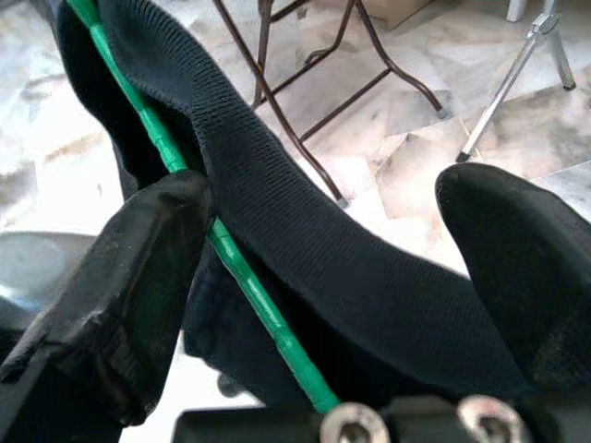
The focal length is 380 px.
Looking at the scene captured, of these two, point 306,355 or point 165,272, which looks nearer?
point 165,272

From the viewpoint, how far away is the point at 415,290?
0.10 m

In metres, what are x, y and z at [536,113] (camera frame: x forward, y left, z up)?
(1.060, -0.678, 0.301)

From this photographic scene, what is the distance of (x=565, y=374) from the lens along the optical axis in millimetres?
63

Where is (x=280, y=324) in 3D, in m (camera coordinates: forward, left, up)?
(0.094, 0.005, -0.027)

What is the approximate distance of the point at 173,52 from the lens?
4.06 inches

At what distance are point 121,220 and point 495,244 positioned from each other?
0.08 meters

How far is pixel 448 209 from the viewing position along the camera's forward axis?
3.78 inches

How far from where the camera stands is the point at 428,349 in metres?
0.10

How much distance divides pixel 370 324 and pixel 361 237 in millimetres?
25

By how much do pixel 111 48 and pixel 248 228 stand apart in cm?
6.8

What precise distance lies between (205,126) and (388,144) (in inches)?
42.41

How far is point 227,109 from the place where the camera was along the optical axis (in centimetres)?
10.2

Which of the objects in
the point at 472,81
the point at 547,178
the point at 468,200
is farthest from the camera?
the point at 472,81

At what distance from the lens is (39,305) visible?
25.6cm

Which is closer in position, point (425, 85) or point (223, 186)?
point (223, 186)

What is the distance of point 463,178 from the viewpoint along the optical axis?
0.09 meters
